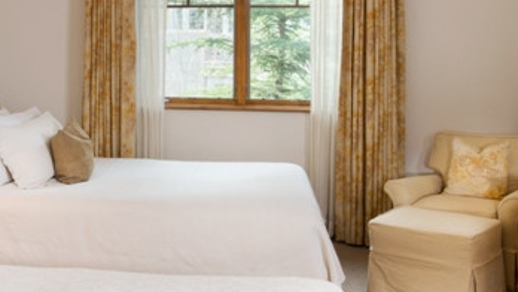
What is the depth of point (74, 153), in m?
3.646
